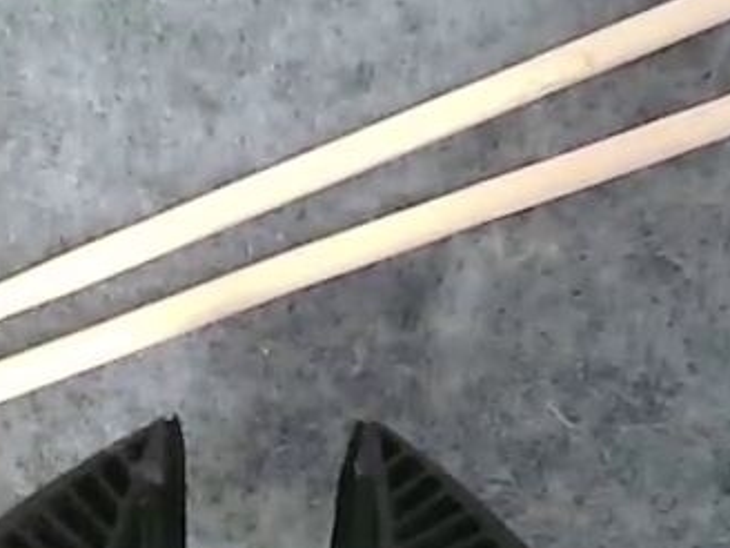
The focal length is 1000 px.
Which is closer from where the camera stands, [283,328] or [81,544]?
[81,544]

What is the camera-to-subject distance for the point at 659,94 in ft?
0.501

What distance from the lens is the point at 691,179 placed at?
152mm

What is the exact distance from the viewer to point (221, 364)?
0.146 m

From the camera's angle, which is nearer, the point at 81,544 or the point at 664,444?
the point at 81,544

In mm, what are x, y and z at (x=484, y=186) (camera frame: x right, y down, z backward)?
(17, -13, -148)

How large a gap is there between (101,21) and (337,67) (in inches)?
1.43

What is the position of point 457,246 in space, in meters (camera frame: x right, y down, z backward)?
(0.013, -0.004, -0.149)

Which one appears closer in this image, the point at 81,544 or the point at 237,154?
the point at 81,544

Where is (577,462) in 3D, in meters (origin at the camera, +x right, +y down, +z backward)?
(0.030, 0.027, -0.147)

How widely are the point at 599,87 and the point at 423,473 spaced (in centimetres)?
6.6

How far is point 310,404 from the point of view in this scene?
0.478 ft

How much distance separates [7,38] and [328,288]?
6.1cm

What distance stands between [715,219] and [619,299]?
1.8 centimetres

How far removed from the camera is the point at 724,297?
15.1 cm

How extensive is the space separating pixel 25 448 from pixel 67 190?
39 mm

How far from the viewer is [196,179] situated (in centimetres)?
14.8

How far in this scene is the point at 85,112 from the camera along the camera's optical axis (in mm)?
148

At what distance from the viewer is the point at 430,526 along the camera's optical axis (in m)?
0.112

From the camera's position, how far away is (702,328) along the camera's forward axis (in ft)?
0.492

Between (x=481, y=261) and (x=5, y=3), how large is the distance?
81 millimetres
